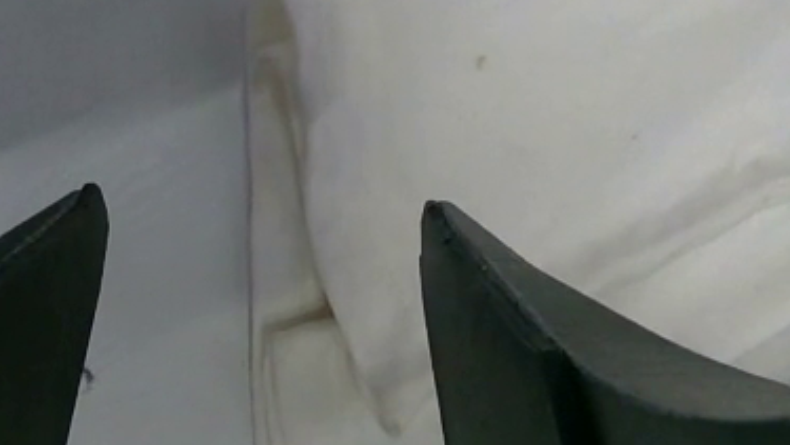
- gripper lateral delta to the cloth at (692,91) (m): 0.121 to the right
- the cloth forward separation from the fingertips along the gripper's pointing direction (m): 0.078
